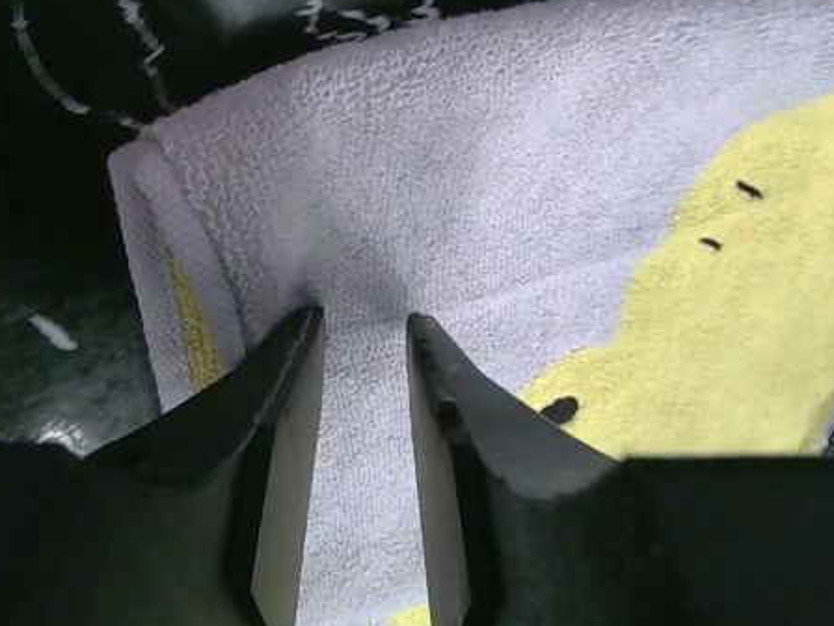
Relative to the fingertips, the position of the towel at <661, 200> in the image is higher.
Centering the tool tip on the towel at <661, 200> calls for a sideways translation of 2.8 inches right.
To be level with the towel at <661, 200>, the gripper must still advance 1.5 inches.
